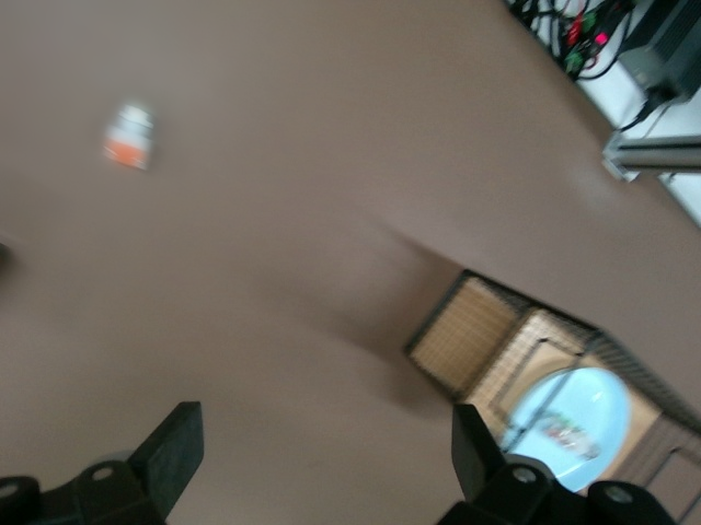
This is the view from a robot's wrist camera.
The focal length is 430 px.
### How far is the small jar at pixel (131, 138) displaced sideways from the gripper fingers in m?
left: 0.232

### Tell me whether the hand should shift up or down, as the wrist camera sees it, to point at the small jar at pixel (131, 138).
up

